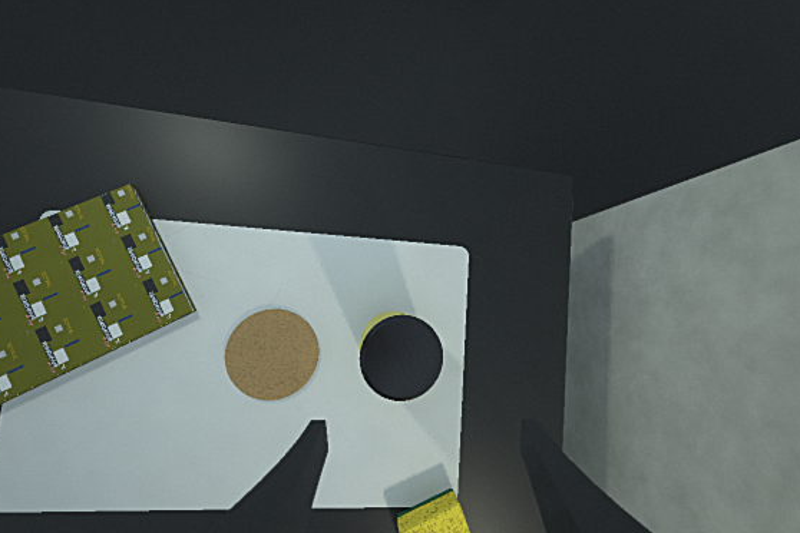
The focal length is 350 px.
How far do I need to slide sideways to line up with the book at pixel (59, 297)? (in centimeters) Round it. 37 centimeters left
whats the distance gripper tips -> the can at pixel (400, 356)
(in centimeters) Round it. 20 centimeters
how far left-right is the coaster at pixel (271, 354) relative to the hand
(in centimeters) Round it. 16 centimeters left
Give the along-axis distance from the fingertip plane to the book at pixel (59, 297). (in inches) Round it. 9 inches
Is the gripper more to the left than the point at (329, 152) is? nope
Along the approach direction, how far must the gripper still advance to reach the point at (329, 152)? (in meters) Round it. 0.35 meters
